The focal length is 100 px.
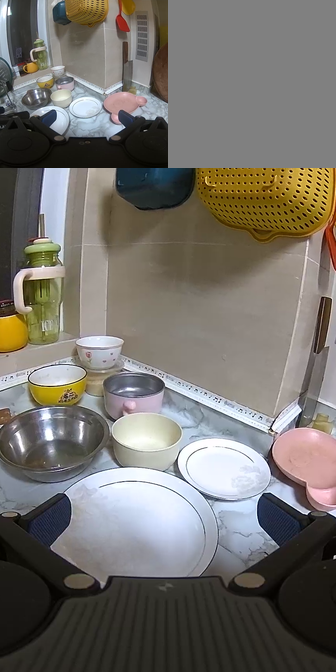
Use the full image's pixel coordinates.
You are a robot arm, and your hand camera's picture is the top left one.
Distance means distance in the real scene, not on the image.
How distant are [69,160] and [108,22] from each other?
0.45 metres

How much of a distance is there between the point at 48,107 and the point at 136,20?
67.8 centimetres

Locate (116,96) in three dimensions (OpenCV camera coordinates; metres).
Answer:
(0.175, 0.065, 0.492)

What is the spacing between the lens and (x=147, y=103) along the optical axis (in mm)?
438

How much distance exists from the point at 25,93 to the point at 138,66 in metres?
0.82

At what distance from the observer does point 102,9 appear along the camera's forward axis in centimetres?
27.6

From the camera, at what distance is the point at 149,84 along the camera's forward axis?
482 millimetres

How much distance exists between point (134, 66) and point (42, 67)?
684 millimetres

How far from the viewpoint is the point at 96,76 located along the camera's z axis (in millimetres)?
486

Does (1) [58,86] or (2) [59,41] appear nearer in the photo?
(1) [58,86]

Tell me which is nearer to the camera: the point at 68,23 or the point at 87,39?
the point at 87,39

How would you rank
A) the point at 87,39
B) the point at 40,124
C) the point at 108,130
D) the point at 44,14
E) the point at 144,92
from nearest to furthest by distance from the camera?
the point at 40,124 < the point at 108,130 < the point at 87,39 < the point at 144,92 < the point at 44,14

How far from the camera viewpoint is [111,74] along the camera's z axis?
460 millimetres

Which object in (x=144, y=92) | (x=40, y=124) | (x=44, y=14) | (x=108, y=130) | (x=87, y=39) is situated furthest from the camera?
(x=44, y=14)

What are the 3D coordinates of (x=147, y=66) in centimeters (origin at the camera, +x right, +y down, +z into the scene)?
(36.2, -10.7, 45.6)

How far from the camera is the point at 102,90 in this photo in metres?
0.48

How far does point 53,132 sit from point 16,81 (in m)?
0.74

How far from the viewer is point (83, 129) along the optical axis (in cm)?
34.7

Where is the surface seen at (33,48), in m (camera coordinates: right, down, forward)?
(-0.433, -0.304, 0.696)

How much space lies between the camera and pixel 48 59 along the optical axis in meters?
0.81

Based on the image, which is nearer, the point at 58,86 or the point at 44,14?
the point at 58,86

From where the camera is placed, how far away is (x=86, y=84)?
56.7 cm

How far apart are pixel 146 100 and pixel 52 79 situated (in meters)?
0.62
